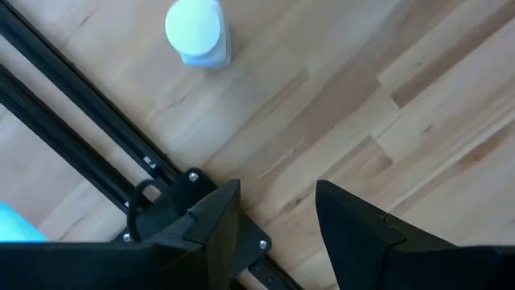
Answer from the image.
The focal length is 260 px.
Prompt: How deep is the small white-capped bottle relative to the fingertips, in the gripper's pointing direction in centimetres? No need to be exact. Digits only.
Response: 10

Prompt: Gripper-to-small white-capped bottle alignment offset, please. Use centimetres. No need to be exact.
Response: left by 5 / up by 7

